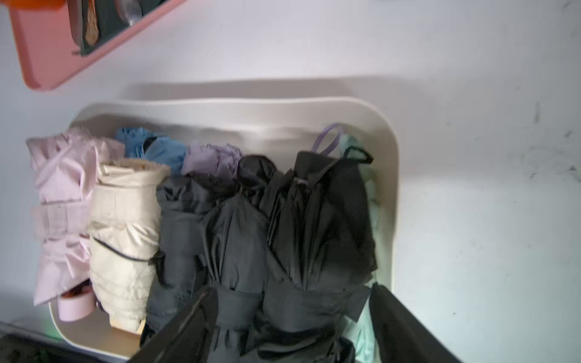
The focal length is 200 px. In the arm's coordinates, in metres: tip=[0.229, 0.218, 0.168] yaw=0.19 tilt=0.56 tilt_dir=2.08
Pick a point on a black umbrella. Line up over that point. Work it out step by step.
Black umbrella: pixel (314, 220)
Spot straight below the gripper: (304, 264)
Gap right in the picture ≈ 0.006 m
Gap up in the picture ≈ 0.027 m
Picture right, in the arm's axes = (cos(yaw), sin(yaw)) = (cos(0.19), sin(0.19)) = (0.982, 0.189)
Picture up, in the arm's axes = (-sin(yaw), cos(yaw)) = (-0.189, 0.982)
Move = gap right · picture right + gap up · picture up = 0.006 · (0.982, 0.189) + 0.027 · (-0.189, 0.982) = (0.001, 0.028) m
Goal = tip + move = (0.229, 0.218) + (0.001, 0.028) = (0.230, 0.246) m
Distance to move = √(0.001² + 0.028²) = 0.028 m
Lined up before moving (within 0.02 m)? 0.028 ≥ 0.02, so no
